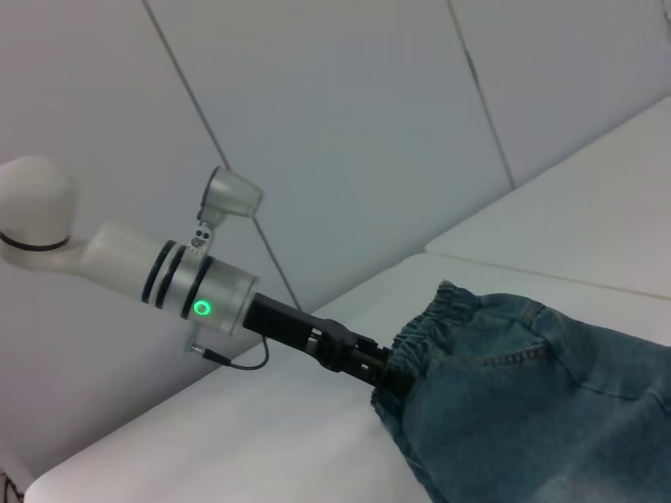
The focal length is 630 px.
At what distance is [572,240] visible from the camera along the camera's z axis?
73.6cm

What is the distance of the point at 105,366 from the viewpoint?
797mm

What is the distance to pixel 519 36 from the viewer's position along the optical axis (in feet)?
3.091

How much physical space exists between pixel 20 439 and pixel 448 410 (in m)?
0.563

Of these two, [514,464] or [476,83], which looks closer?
[514,464]

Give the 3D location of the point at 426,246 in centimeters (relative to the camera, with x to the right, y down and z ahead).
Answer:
(12.5, -1.1, 93.7)

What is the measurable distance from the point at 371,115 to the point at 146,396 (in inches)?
18.91

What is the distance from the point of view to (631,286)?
0.588 metres

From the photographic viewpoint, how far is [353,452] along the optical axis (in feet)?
1.764

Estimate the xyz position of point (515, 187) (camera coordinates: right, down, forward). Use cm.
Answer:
(27.2, -10.5, 99.7)

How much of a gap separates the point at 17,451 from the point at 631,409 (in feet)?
2.276

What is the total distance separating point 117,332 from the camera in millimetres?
795

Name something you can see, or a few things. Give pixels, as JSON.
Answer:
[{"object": "green light", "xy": [202, 308]}, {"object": "waist", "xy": [441, 315]}]

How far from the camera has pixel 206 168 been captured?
80.4 cm

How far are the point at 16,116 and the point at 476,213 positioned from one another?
24.92 inches

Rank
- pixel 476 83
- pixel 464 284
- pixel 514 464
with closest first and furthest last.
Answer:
1. pixel 514 464
2. pixel 464 284
3. pixel 476 83

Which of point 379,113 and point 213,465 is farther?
point 379,113

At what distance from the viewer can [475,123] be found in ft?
3.101
